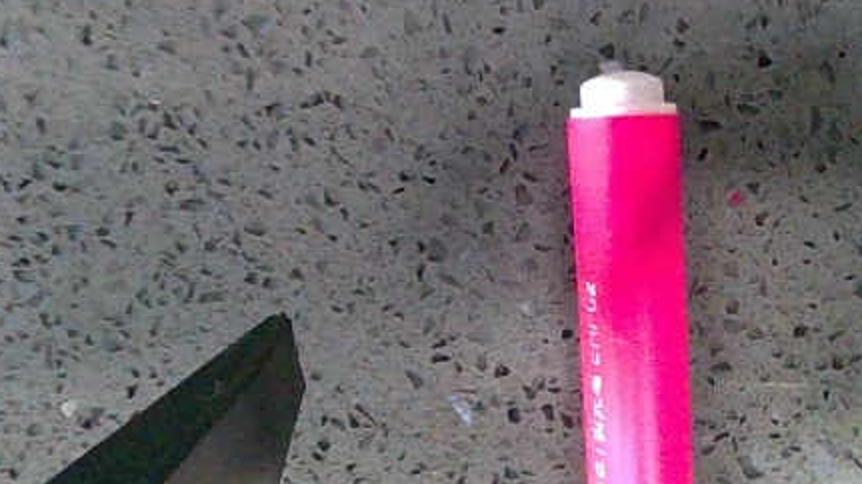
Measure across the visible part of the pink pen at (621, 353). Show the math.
Actual size ≈ 1.5 cm
Endpoints: (583, 355), (689, 351)
Size in pixels = √((689 - 583)² + (355 - 351)²) = 106 px
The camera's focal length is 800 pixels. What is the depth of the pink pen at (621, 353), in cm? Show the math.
Depth = focal length · actual size / size in pixels = 800 · 1.5 / 106 = 11.3 cm
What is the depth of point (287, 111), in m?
0.122
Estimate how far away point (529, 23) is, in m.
0.119
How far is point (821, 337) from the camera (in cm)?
11.8
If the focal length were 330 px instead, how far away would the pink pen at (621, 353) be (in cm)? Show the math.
Depth = focal length · actual size / size in pixels = 330 · 1.5 / 106 = 4.7 cm
